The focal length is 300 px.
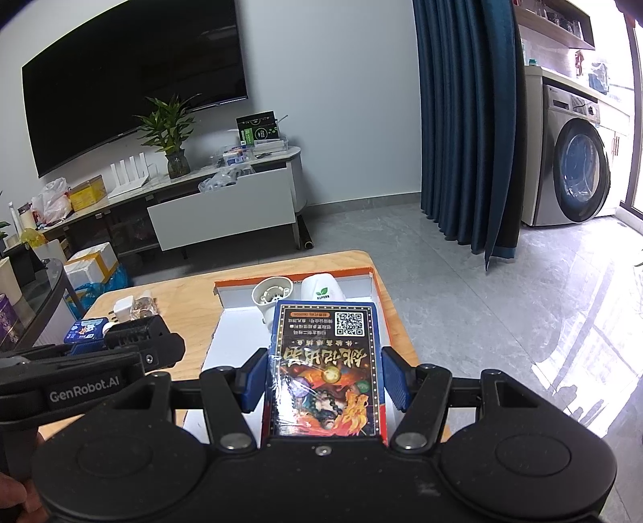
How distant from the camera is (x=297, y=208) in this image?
48.33 inches

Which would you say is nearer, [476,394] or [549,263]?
[476,394]

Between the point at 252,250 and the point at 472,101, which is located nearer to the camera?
the point at 472,101

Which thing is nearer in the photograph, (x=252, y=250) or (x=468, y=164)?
(x=468, y=164)

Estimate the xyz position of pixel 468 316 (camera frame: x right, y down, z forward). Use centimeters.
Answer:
(47.4, 11.3, 90.0)

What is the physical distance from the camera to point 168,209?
106.1cm

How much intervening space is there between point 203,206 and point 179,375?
91.2 cm

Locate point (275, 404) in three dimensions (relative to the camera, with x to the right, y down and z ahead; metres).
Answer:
(-0.020, 0.050, 0.116)

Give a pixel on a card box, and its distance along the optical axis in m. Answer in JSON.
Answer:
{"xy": [326, 370], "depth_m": 0.126}

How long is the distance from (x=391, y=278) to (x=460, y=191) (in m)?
0.52

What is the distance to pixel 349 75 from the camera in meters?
1.24

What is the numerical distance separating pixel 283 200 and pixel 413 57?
105.6 cm

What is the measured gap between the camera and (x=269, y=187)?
1.10 meters

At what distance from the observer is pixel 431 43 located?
97.7 centimetres

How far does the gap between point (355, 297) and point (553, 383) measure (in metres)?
0.69

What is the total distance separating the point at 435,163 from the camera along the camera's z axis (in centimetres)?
132.3

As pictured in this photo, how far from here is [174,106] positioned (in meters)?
1.03

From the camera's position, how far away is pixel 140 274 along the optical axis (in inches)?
53.59
